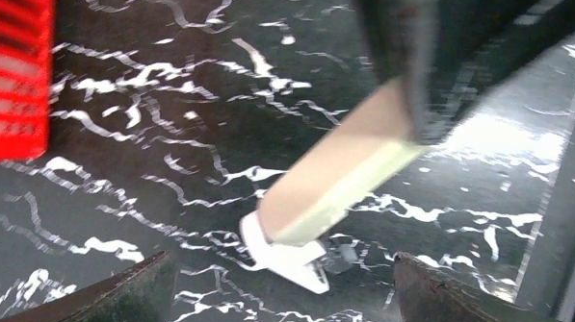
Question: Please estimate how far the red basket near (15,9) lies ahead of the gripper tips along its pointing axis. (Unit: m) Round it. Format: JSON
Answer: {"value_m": 0.19}

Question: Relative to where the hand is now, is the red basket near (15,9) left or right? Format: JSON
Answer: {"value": "left"}

